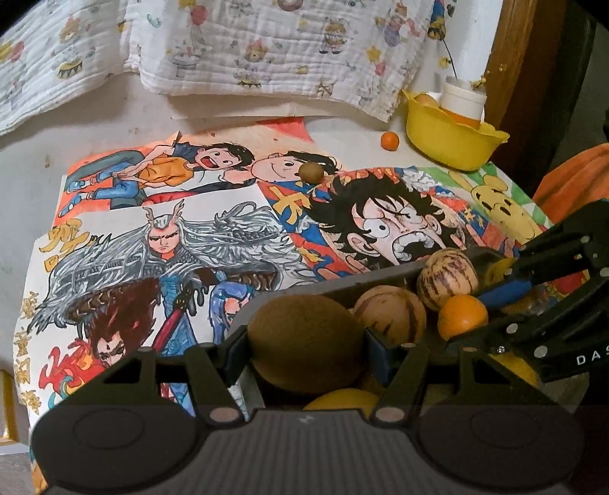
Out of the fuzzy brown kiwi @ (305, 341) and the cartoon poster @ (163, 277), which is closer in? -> The fuzzy brown kiwi
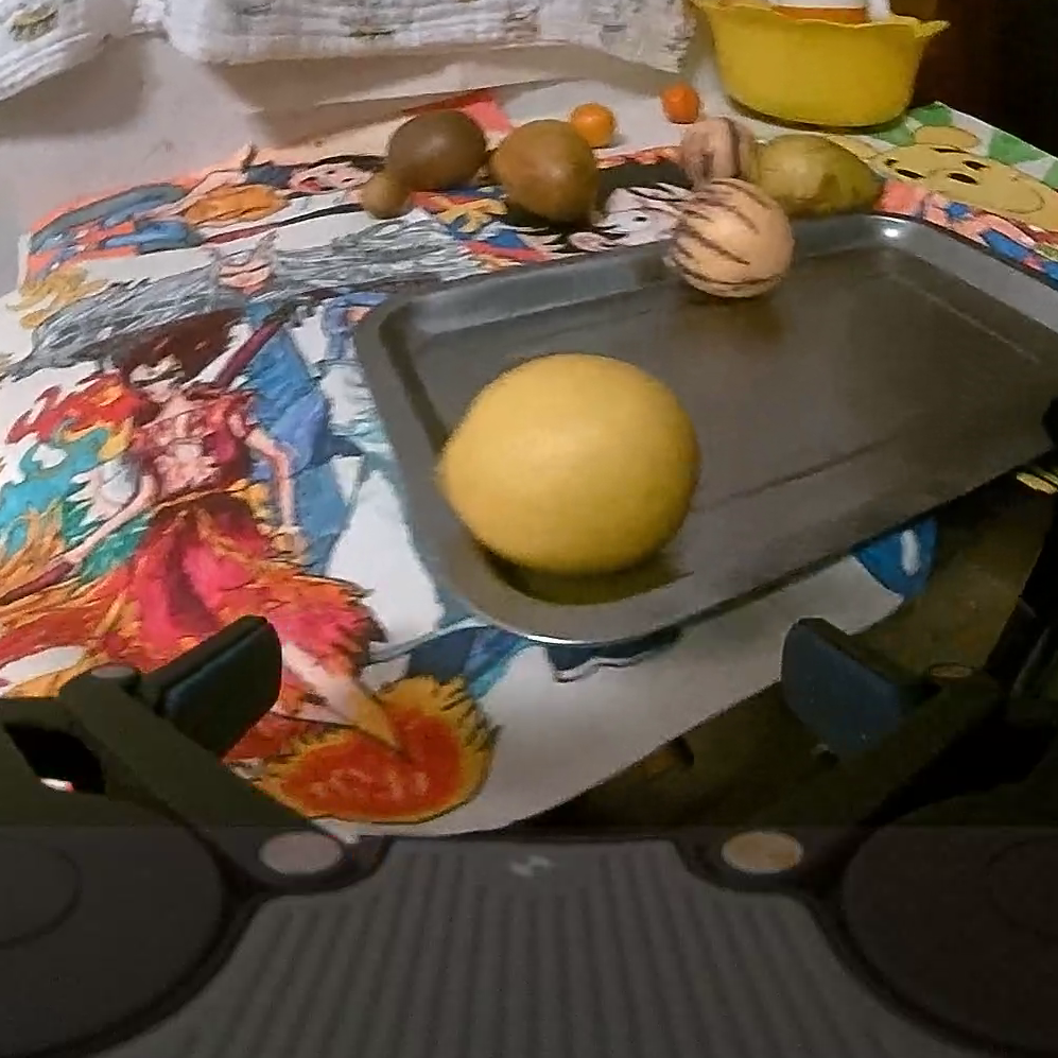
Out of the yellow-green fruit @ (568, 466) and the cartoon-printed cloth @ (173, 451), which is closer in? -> The yellow-green fruit
